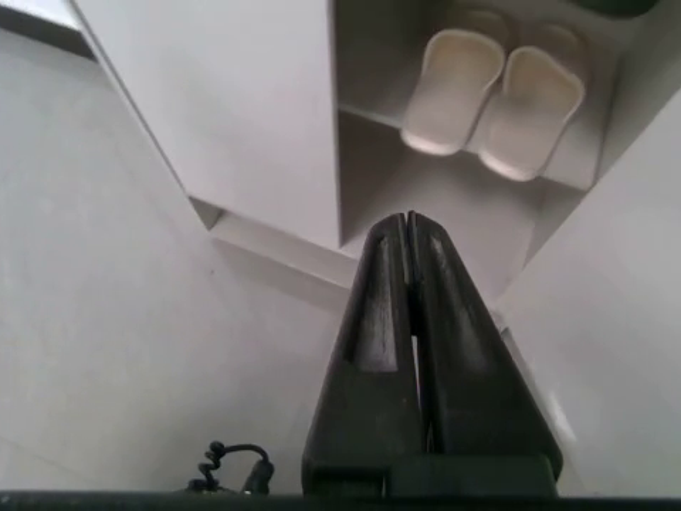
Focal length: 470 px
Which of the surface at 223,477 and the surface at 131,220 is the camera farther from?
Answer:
surface at 131,220
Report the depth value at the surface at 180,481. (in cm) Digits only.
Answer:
69.6
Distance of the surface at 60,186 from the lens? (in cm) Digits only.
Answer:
87.6
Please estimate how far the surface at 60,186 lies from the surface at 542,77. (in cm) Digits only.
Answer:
83.3
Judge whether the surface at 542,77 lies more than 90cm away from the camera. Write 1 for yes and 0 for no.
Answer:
0
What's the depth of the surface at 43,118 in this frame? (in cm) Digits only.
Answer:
94.1
